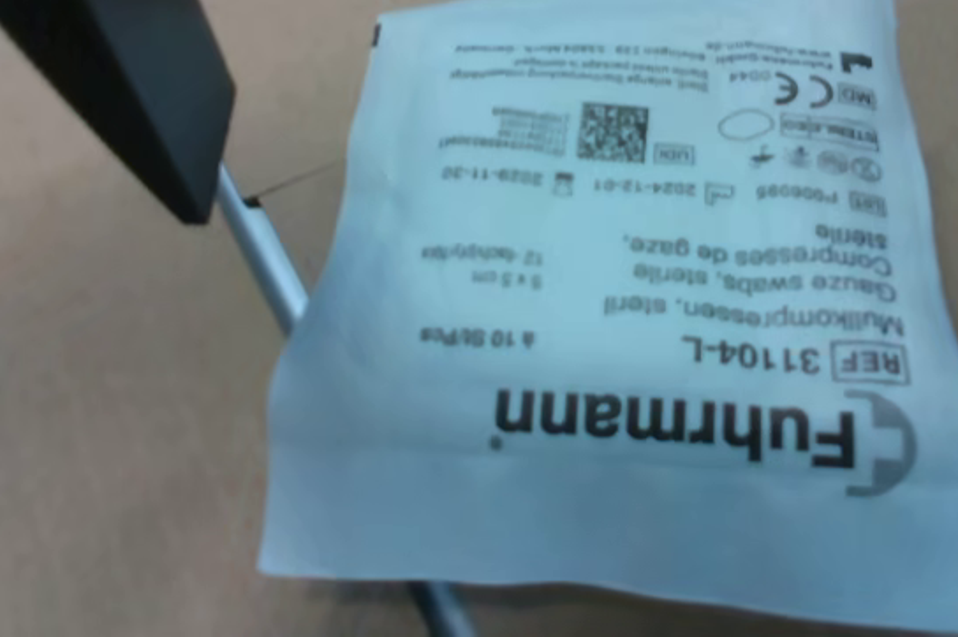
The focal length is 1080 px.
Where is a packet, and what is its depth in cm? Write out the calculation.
Pixel: (650, 322)
Opposite edges: (327, 259), (942, 301)
Size in pixels = sqrt((942 - 327)^2 + (301 - 259)^2) = 616 px
Physical size ≈ 6.8 cm
Depth = focal length * physical size / size in pixels = 1080 * 6.8 / 616 = 11.9 cm
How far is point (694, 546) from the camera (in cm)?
10.5
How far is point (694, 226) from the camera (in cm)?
12.3
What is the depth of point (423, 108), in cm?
13.5
